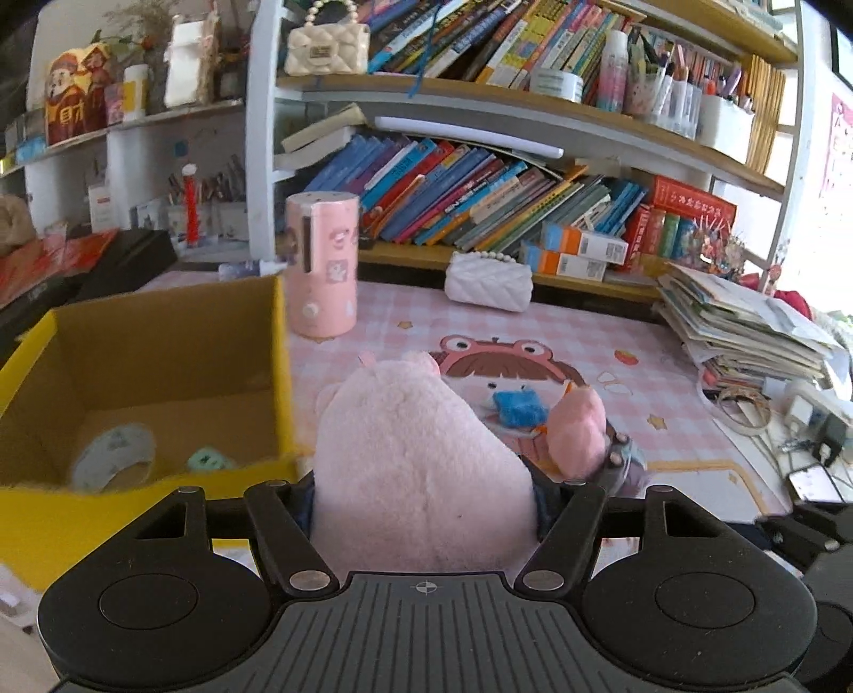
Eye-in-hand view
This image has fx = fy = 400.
For a two-finger grasp, how wide is the white quilted pouch located at x=490, y=280?
0.121 m, roughly.

Ranking the yellow box located at x=191, y=364 and the white quilted pouch located at x=490, y=280 by distance from the camera, which comes out farther?
The white quilted pouch is deeper.

What's the camera's distance to the pink cartoon cylinder located at x=321, y=232?
0.382 m from the camera.

